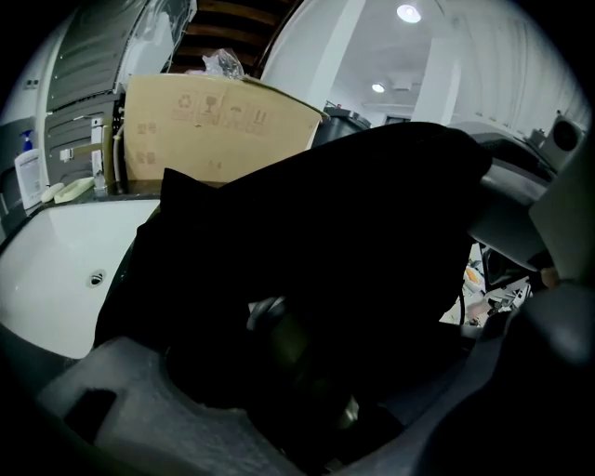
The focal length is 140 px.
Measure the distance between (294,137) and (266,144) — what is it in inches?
3.31

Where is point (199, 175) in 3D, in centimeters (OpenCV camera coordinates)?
(-26.5, -16.6, 32.1)

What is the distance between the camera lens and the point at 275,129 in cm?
31.6

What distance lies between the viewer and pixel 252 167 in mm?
372

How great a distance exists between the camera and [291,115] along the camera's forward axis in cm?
30.2

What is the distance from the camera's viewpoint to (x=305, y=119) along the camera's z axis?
0.32m

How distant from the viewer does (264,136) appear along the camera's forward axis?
319mm

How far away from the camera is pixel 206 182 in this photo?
0.34 m

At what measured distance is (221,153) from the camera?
0.31 meters

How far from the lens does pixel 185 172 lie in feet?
0.98

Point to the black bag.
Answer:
(353, 215)

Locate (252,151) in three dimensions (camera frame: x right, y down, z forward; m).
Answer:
(-0.119, -0.231, 0.337)

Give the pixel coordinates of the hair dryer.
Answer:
(284, 339)
